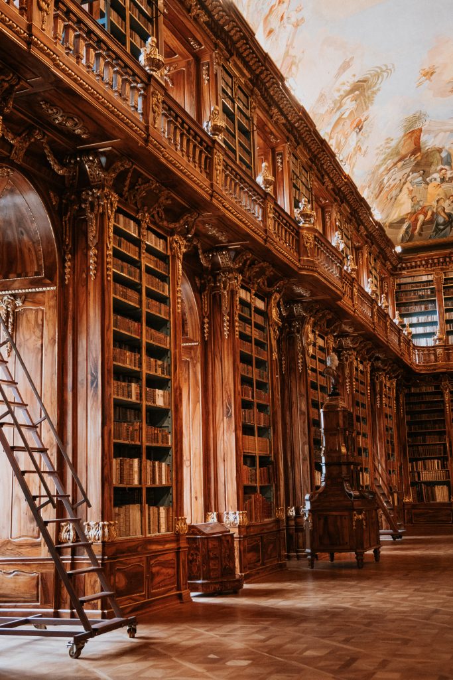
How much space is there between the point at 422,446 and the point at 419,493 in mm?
1291

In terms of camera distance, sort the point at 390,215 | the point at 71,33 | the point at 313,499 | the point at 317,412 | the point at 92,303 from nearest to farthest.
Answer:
the point at 71,33 < the point at 92,303 < the point at 313,499 < the point at 317,412 < the point at 390,215

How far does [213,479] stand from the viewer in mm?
9531

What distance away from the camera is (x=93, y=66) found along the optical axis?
239 inches

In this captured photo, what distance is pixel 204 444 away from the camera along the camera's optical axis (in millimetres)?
9570

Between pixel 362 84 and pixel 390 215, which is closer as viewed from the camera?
pixel 362 84

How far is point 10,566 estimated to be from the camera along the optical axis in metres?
6.56

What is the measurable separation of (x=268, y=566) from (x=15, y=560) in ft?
15.0

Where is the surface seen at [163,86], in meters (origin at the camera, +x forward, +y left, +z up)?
(7.15, 0.59, 2.37)

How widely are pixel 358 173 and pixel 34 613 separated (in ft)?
50.5

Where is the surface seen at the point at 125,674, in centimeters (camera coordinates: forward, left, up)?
(441, 58, -193)

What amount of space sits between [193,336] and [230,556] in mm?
2896

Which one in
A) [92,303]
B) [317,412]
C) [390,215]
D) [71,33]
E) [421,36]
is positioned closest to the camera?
[71,33]

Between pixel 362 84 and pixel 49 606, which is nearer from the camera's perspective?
pixel 49 606

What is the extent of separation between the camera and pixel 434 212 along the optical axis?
21.7 meters

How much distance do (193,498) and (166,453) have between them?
72.2 inches

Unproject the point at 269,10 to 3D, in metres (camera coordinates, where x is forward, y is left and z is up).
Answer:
(12.53, -0.71, 5.39)

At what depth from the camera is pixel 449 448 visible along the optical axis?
20656 mm

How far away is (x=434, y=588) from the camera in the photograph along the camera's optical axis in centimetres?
781

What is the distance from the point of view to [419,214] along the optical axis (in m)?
21.8

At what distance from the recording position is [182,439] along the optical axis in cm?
801

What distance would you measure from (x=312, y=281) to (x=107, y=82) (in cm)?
594
